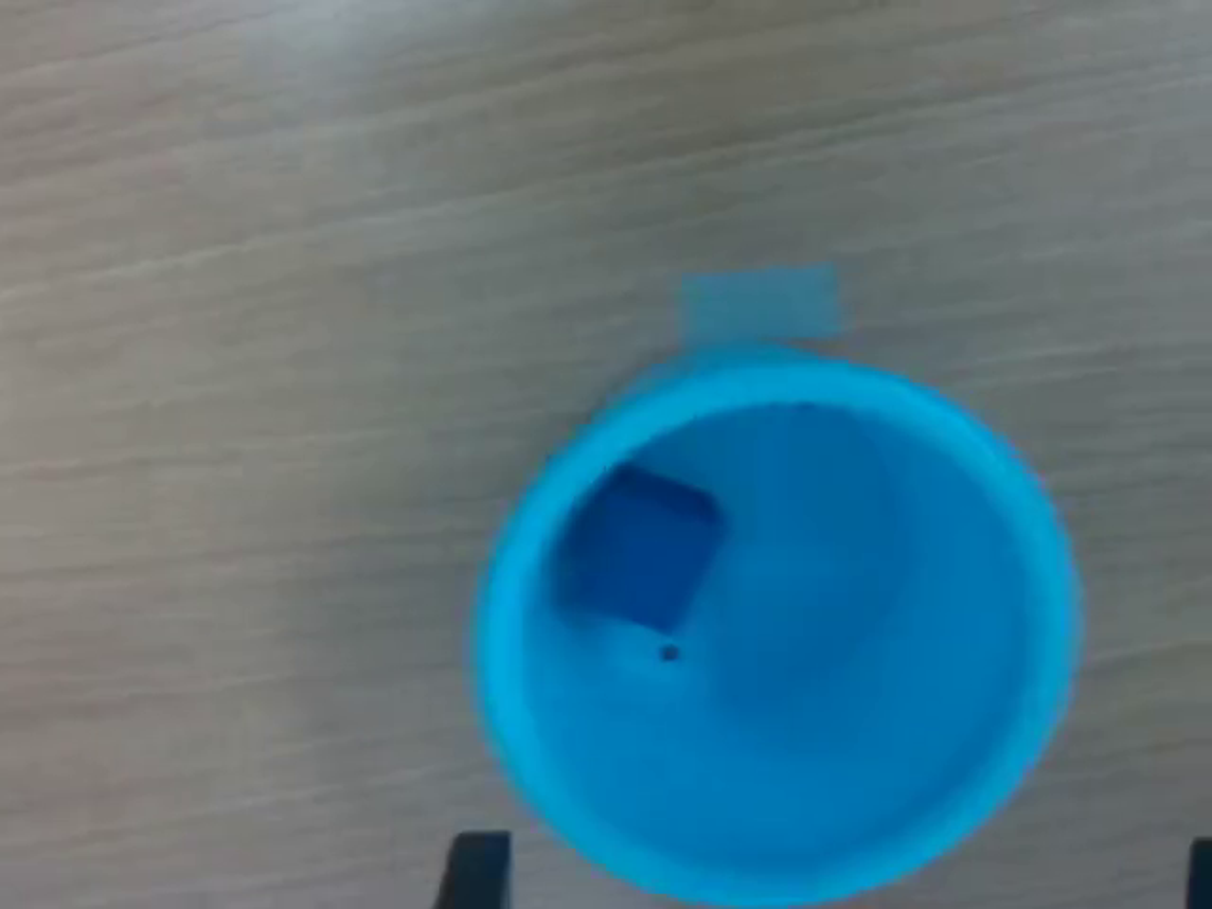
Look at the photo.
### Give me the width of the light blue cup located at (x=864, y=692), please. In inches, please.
4.0 inches.

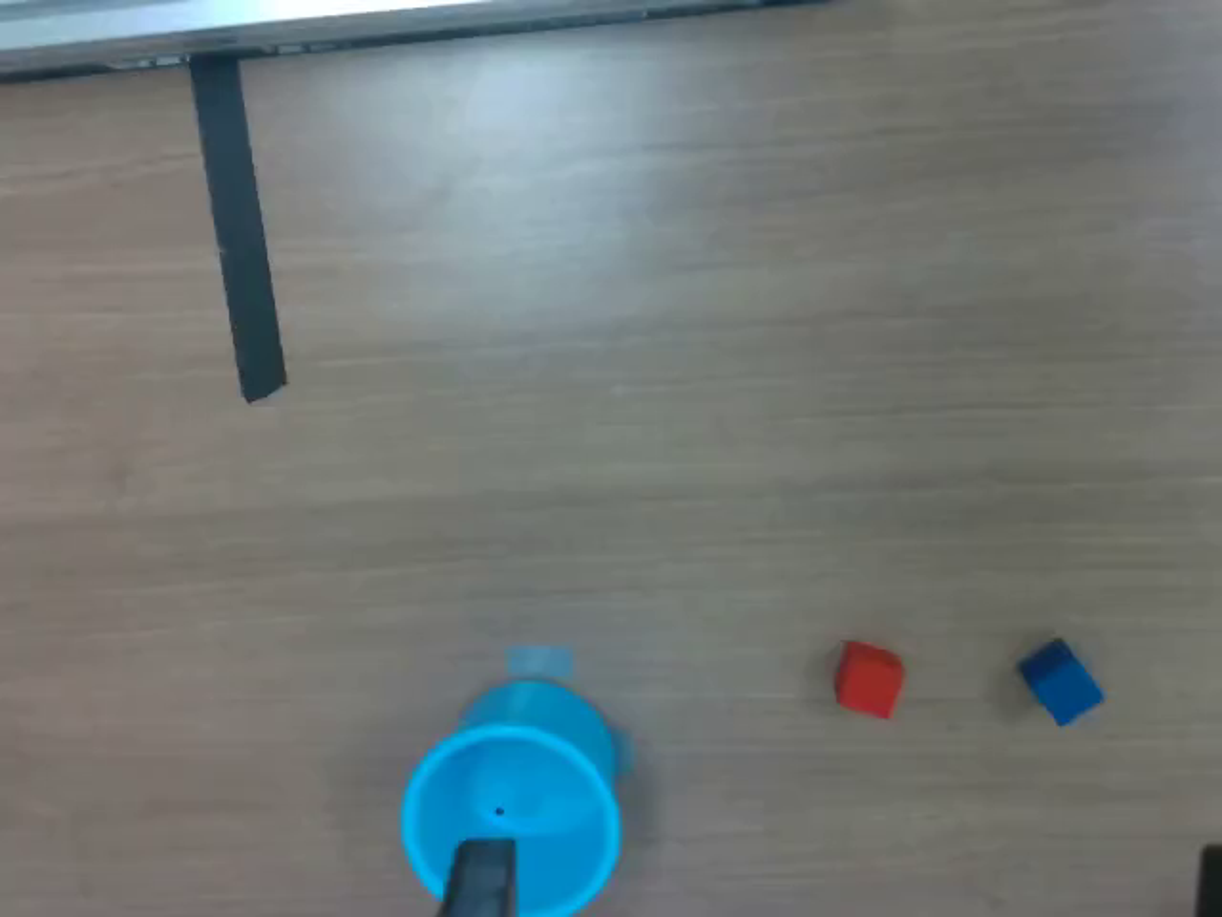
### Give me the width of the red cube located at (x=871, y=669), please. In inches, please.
1.1 inches.

